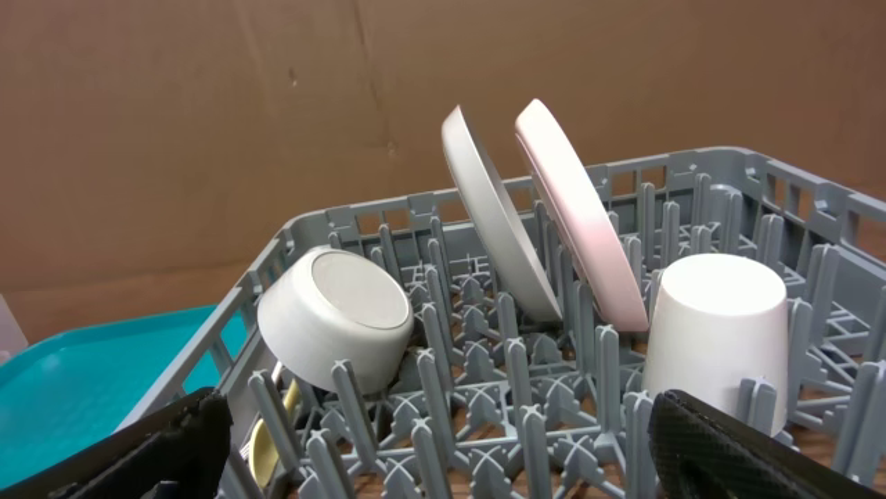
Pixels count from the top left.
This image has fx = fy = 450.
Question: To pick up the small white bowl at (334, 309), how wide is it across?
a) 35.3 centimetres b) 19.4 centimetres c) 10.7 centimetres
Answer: c) 10.7 centimetres

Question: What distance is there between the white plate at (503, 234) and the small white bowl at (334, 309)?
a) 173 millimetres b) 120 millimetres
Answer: b) 120 millimetres

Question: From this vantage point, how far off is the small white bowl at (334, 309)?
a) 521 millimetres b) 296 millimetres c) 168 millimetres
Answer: b) 296 millimetres

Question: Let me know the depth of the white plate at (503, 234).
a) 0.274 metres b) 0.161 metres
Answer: a) 0.274 metres

